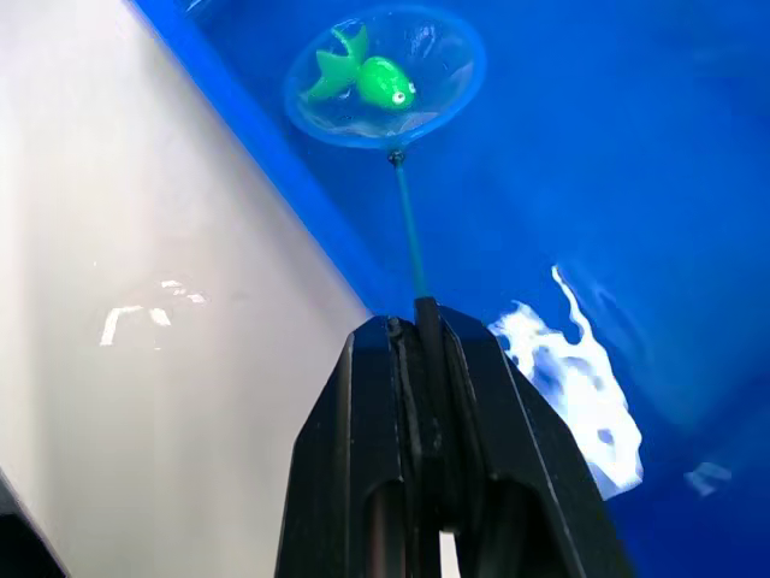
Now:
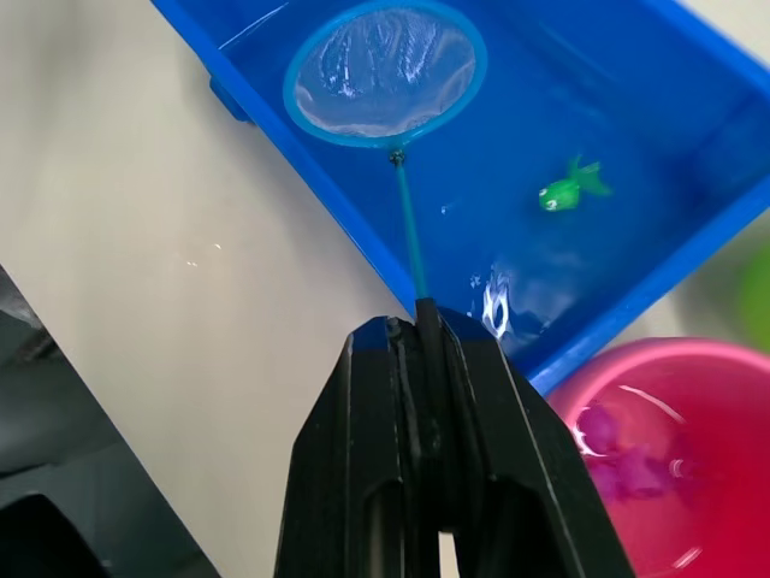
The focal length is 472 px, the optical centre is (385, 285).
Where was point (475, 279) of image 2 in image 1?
hidden
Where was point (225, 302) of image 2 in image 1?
[86, 397]
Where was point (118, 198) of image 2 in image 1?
out of view
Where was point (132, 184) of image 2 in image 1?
out of view
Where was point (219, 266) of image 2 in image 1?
[82, 342]
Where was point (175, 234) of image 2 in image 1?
[29, 285]
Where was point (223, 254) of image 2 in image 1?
[89, 324]
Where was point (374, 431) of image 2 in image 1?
on the gripper
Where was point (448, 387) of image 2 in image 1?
on the gripper
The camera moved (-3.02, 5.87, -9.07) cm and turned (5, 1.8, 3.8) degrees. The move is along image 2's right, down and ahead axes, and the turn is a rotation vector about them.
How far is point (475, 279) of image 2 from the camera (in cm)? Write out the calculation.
Match in image 1: hidden, so can't triangulate
Depth by eye ≈ 24.4 cm
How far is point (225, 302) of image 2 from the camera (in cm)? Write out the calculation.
Match in image 1: (86, 397)
Lens distortion: small
With the camera's turn undone = (86, 397) rotated by (-5, -1.8, -3.8) degrees = (66, 466)
Parallax in y = 466 - 302 = 164 px
Pixels from centre = 466 - 285 = 181 px
Depth = (focal length · move down - pixels from centre · move ahead) / parallax = (472 · 5.87 - 181 · (-9.07)) / 164 = (2770.64 - (-1641.67)) / 164 = 4412.31 / 164 = 26.9 cm
